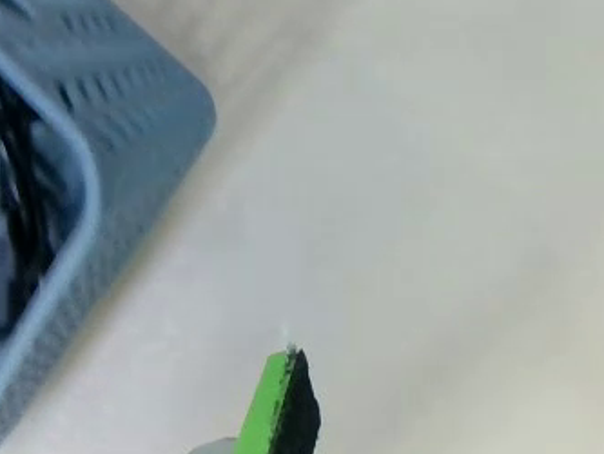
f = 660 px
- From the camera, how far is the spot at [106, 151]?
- 176 mm
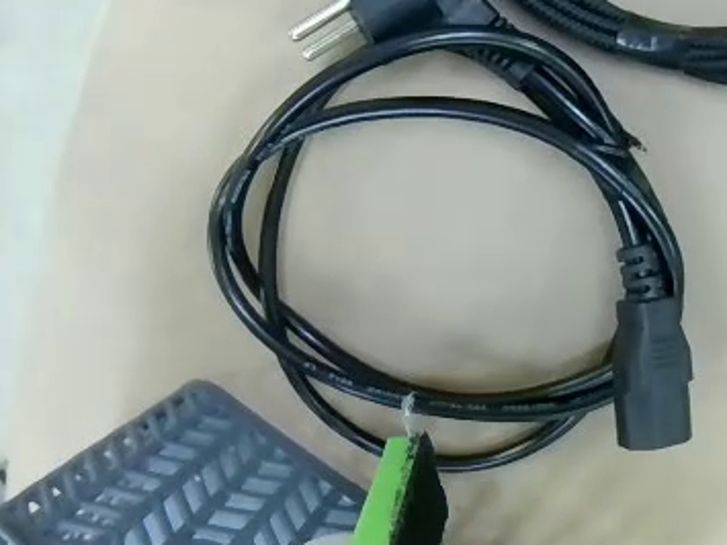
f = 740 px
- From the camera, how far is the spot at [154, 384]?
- 340 mm
